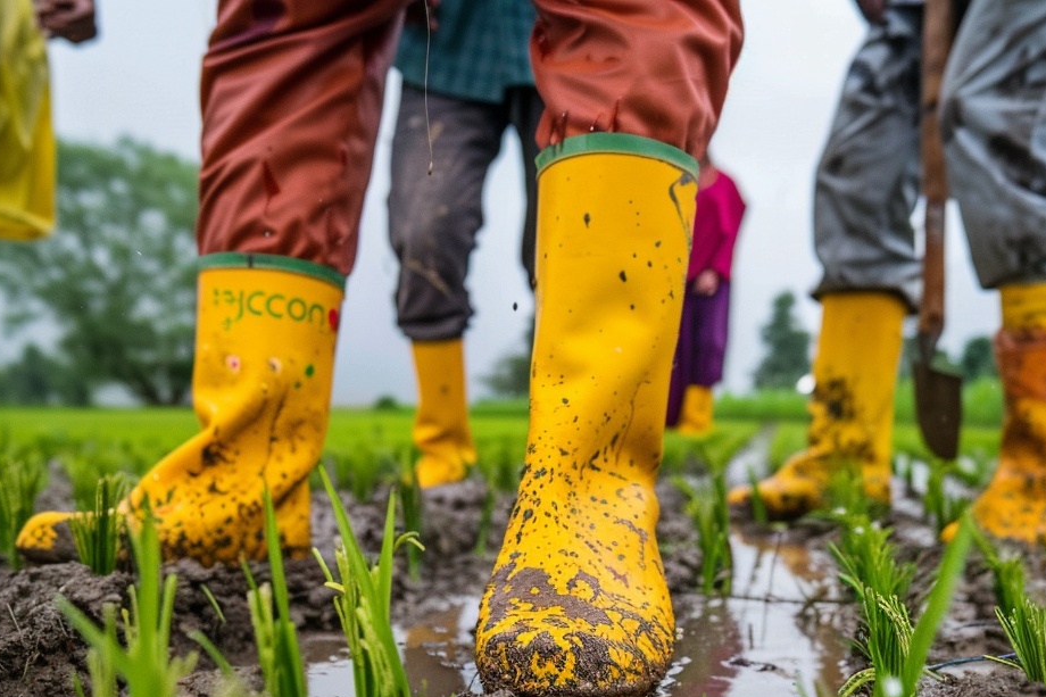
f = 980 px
Question: Find the distance between the yellow rubber boot at [595, 431] and the tall grass clump at [383, 673].
Answer: Approx. 0.243 metres.

Question: What distance is the magenta garment at [707, 308] from the camera at?
Answer: Approx. 2.172 metres.

